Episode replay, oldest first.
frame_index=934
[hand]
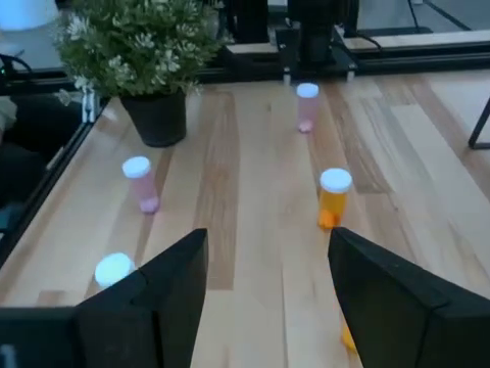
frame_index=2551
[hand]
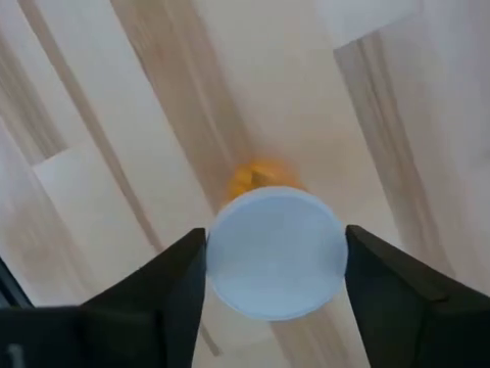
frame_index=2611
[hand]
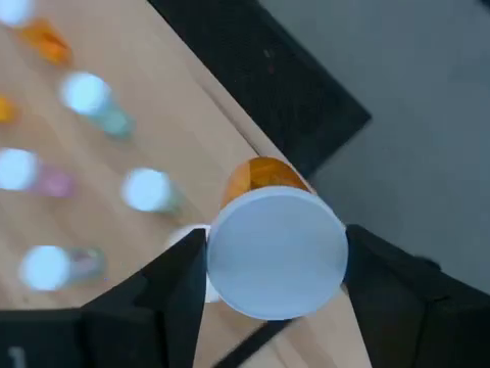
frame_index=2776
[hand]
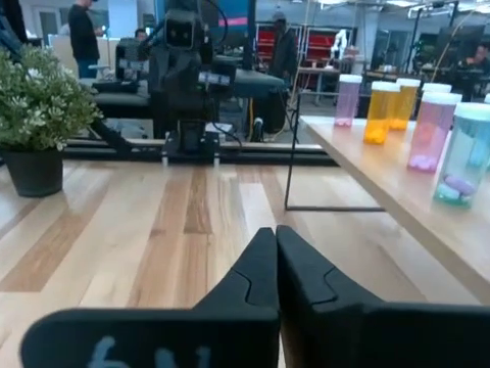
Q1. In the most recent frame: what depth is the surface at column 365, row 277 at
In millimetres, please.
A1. 378 mm

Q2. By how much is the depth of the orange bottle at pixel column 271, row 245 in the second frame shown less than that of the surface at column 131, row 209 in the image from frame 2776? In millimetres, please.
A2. 391 mm

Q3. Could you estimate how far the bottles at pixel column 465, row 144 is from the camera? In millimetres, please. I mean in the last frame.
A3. 200 mm

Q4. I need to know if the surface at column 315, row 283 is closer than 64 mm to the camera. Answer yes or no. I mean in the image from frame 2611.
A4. no

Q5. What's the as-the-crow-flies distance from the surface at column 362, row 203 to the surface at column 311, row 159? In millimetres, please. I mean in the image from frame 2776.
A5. 200 mm

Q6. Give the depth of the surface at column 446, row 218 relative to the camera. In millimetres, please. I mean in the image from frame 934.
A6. 331 mm

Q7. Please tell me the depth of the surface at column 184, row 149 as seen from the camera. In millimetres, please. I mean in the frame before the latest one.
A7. 273 mm

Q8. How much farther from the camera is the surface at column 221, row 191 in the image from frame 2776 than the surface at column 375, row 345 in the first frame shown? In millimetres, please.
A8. 500 mm

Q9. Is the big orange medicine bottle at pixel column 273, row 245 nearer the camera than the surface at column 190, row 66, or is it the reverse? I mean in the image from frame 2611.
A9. the big orange medicine bottle at pixel column 273, row 245

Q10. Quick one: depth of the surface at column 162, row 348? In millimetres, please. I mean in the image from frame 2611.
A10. 67 mm

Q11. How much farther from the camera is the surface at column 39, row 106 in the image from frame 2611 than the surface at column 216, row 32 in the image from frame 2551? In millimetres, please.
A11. 114 mm

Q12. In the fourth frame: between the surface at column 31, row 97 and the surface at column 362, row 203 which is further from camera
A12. the surface at column 362, row 203

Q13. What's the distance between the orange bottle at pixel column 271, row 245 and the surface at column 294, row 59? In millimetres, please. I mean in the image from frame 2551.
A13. 102 mm

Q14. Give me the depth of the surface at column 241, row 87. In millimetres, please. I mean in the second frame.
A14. 169 mm

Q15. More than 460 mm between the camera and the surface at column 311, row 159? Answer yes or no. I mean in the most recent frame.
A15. yes

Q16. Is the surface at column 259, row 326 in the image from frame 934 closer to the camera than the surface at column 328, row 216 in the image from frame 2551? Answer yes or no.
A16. no

